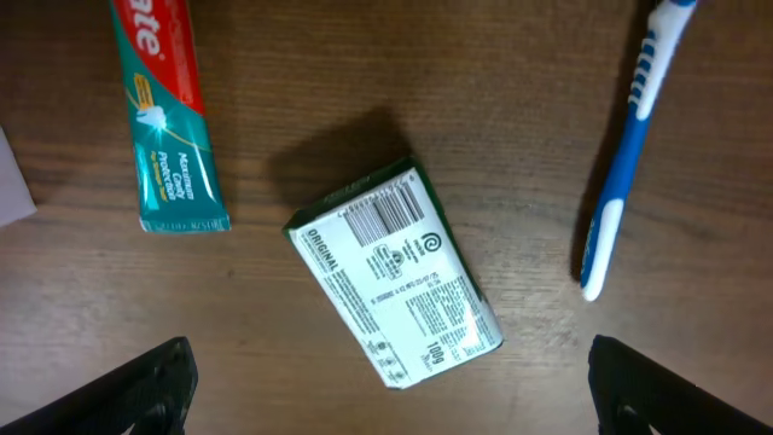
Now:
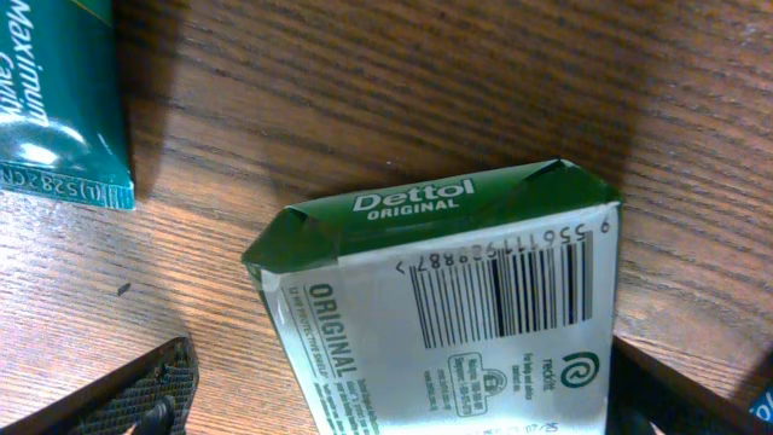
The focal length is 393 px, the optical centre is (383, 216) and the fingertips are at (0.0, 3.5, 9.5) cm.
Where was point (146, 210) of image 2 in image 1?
[235, 229]
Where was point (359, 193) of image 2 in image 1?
[326, 196]
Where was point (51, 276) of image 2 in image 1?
[195, 275]
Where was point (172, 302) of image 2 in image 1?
[254, 275]
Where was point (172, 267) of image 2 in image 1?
[251, 256]
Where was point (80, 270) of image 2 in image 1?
[208, 269]
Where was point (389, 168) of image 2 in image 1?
[337, 180]
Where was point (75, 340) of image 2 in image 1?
[211, 309]
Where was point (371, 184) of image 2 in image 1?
[331, 190]
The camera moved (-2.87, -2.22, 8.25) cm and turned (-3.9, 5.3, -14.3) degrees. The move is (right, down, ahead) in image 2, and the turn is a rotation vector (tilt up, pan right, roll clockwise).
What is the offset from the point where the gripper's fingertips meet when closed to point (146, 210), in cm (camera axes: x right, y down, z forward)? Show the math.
Same point in image 1: (235, 229)
Lens distortion: small
With the camera's turn undone = (235, 229) rotated by (3.9, -5.3, 14.3) degrees = (196, 159)
Shift in y = 159 − 210 = -51 px
Pixels from centre = 159 − 216 = -57 px
Depth = (focal length × move down − pixels from centre × move ahead) / shift = (393 × (-2.22) − (-57) × 8.25) / (-51) = (-872.46 − (-470.25)) / (-51) = -402.21 / (-51) = 7.9 cm
Right of the camera = (x − centre x) × depth / focal length = (146 − 383) × 7.9 / 393 = -4.8 cm
Down from the camera = (y − centre y) × depth / focal length = (210 − 216) × 7.9 / 393 = -0.1 cm
From the fingertips = (right, down, depth) − fingertips = (-4.8, -0.1, 7.9) − (0.0, 3.5, 9.5) = (-4.8, -3.6, -1.6) cm
Between the fingers? no
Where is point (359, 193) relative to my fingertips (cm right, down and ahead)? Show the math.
Same point in image 1: (326, 196)
Lens distortion: small
With the camera's turn undone = (326, 196) rotated by (3.9, -5.3, 14.3) degrees = (298, 150)
Shift in x = 298 − 359 = -61 px
Pixels from centre = 298 − 383 = -85 px
Depth = (focal length × move right − pixels from centre × move ahead) / shift = (393 × (-2.87) − (-85) × 8.25) / (-61) = (-1127.91 − (-701.25)) / (-61) = -426.66 / (-61) = 7.0 cm
Right of the camera = (x − centre x) × depth / focal length = (359 − 383) × 7.0 / 393 = -0.4 cm
Down from the camera = (y − centre y) × depth / focal length = (193 − 216) × 7.0 / 393 = -0.4 cm
From the fingertips = (right, down, depth) − fingertips = (-0.4, -0.4, 7.0) − (0.0, 3.5, 9.5) = (-0.4, -3.9, -2.5) cm
Between the fingers? no
